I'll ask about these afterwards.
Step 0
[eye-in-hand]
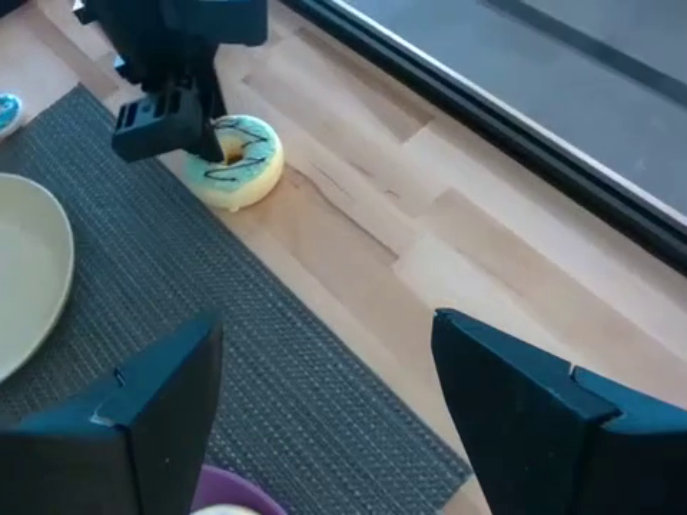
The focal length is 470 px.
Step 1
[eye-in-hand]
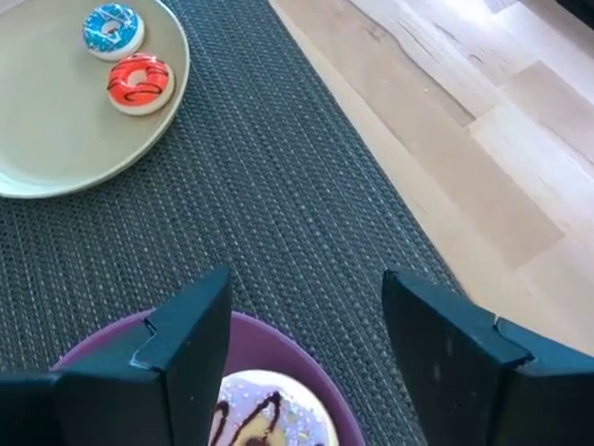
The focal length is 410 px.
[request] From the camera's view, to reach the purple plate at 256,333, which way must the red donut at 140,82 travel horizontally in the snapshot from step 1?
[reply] right
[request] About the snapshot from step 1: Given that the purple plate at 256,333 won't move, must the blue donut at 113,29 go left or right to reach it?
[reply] right
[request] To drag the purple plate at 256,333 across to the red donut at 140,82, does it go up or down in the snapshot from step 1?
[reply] up
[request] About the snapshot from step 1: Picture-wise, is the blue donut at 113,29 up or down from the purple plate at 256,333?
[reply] up
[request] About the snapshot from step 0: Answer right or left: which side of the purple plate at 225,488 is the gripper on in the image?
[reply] right
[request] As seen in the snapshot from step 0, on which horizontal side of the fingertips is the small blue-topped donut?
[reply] left
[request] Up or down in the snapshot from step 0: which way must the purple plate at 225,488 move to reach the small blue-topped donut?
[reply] up
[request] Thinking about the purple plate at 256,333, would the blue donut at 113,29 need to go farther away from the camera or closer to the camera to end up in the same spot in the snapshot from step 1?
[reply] closer
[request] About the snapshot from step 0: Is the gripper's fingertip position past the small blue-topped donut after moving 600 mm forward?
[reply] yes
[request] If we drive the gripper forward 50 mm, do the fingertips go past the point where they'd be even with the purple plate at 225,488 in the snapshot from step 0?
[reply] no
